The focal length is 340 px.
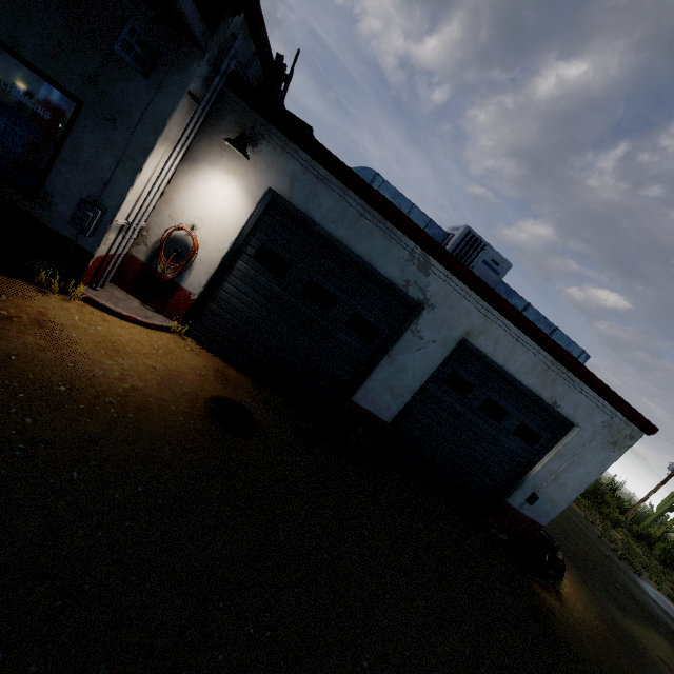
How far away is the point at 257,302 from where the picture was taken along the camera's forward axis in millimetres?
6508

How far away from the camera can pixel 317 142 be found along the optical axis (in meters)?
5.57

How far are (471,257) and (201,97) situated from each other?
5708 millimetres

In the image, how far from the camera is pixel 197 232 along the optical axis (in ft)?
19.5

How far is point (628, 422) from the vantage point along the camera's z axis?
7.55 metres

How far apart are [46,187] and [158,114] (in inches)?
76.3

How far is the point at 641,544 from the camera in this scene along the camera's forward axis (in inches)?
1053

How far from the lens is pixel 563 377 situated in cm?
712

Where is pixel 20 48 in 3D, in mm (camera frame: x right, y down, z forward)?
(-4090, -3723, 4355)

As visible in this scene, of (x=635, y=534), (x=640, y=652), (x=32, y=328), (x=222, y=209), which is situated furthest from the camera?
(x=635, y=534)

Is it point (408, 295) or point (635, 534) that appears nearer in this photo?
point (408, 295)

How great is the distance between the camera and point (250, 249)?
622 cm

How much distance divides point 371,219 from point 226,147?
2.69 m

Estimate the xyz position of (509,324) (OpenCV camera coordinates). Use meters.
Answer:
(3.44, -0.24, 6.74)

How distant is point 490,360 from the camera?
7.06 m

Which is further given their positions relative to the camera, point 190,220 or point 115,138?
point 190,220

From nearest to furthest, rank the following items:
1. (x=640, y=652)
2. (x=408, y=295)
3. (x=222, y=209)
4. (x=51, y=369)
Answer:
(x=51, y=369) < (x=222, y=209) < (x=408, y=295) < (x=640, y=652)

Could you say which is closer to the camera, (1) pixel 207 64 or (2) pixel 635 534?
(1) pixel 207 64

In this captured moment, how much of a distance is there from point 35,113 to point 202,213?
236cm

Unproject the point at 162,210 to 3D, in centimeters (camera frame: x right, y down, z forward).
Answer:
(-300, -219, 580)

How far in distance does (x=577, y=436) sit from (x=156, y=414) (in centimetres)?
848

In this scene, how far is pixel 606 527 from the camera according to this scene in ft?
80.7

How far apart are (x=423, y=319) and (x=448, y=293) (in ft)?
2.21
